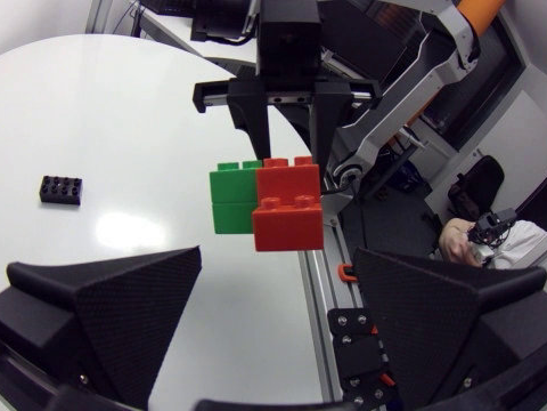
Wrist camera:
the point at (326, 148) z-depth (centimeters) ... 18.5
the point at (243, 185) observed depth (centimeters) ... 14.7
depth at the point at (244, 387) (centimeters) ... 24.8
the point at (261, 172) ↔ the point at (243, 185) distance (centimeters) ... 2.3
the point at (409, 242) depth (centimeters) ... 207.4
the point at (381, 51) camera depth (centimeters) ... 151.9
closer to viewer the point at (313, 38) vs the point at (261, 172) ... point at (261, 172)
